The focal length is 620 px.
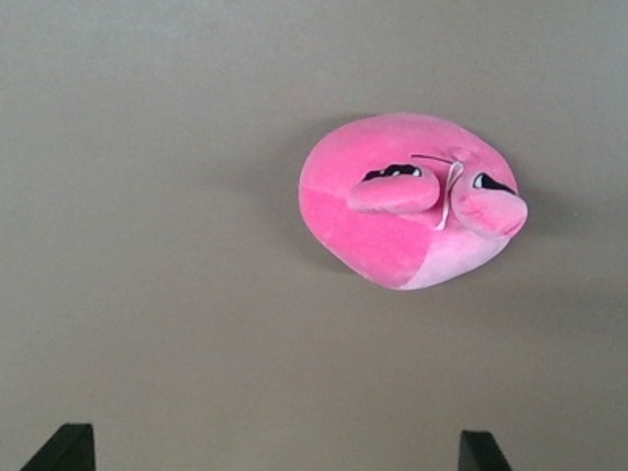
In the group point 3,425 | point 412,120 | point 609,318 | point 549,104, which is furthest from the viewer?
point 3,425

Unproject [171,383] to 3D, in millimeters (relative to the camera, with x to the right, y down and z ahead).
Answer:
(-153, 159, 660)

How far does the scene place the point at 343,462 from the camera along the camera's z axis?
26.14 inches

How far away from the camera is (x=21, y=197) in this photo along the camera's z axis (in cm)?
62.9

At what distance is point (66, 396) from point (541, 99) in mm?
578

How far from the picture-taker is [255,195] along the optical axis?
60.9cm

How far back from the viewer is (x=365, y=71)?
57.6 centimetres

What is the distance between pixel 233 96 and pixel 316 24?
4.04 inches

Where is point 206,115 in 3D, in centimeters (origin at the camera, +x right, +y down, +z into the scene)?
(-10.4, -11.5, 59.6)

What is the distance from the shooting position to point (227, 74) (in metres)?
0.587

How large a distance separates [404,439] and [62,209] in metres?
0.427

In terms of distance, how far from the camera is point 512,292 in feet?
2.006

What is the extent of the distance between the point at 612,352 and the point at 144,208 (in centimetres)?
49.2

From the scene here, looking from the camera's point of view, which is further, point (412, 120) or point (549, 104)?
point (549, 104)

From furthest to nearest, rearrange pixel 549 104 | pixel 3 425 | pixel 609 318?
1. pixel 3 425
2. pixel 609 318
3. pixel 549 104

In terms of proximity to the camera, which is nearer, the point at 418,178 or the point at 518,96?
the point at 418,178

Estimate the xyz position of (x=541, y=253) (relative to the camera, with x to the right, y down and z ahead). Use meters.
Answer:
(0.222, 0.017, 0.601)

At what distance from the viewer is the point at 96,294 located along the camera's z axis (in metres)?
0.646

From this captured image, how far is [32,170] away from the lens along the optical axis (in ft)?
2.039

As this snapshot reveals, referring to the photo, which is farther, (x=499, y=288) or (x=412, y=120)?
(x=499, y=288)

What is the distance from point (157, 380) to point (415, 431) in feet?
0.918

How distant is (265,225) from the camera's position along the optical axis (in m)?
0.615

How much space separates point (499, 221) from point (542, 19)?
250 mm
